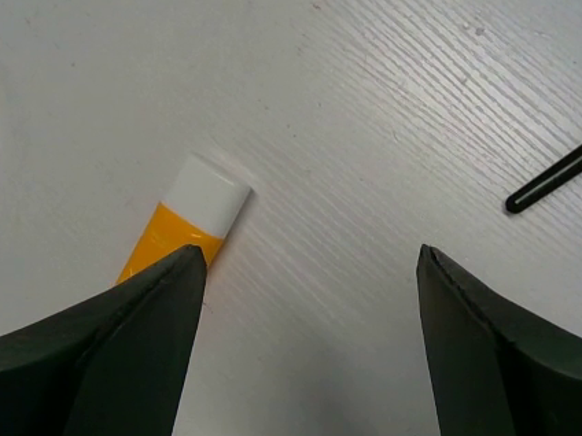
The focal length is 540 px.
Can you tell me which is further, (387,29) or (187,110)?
(187,110)

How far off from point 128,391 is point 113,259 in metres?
0.186

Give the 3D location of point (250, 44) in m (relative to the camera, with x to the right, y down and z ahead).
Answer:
(-0.019, -0.083, 0.255)

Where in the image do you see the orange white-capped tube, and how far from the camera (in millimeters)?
[191, 213], 244 millimeters

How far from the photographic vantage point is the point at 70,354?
0.080 m

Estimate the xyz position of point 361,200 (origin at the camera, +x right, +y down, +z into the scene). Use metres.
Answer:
(0.032, -0.008, 0.238)

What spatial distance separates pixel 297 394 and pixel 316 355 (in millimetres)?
20

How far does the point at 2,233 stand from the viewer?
297 mm

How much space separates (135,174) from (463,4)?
175 millimetres

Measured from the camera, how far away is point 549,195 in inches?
8.44

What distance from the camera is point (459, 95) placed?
0.226 meters

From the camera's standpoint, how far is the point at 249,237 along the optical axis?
254mm

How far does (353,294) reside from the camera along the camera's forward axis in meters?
0.239

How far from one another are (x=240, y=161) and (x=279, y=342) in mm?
86

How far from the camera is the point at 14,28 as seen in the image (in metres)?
0.296

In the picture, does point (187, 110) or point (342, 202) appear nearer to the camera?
point (342, 202)

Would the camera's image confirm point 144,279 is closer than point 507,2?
Yes

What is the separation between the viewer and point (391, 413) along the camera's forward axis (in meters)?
0.234
